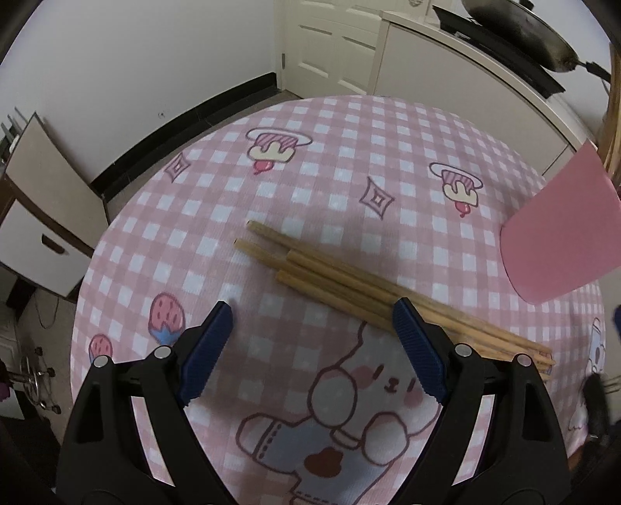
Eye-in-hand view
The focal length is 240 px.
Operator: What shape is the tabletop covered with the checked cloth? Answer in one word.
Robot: Round
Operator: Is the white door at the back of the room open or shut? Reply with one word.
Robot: Shut
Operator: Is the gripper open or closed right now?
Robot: The gripper is open, with a wide gap between its two blue-padded fingers.
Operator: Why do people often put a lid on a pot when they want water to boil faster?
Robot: It keeps the heat in
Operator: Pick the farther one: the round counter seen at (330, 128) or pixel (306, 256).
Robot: round counter seen at (330, 128)
